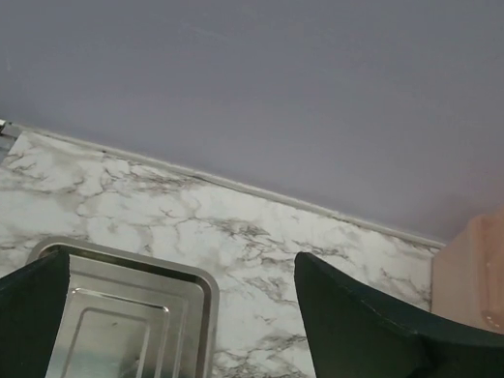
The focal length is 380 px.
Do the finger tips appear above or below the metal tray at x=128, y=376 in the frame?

above

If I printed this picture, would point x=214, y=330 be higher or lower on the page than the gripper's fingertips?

lower

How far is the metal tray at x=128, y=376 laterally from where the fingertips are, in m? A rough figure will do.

0.08 m left

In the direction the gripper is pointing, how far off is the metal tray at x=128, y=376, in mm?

~58 mm

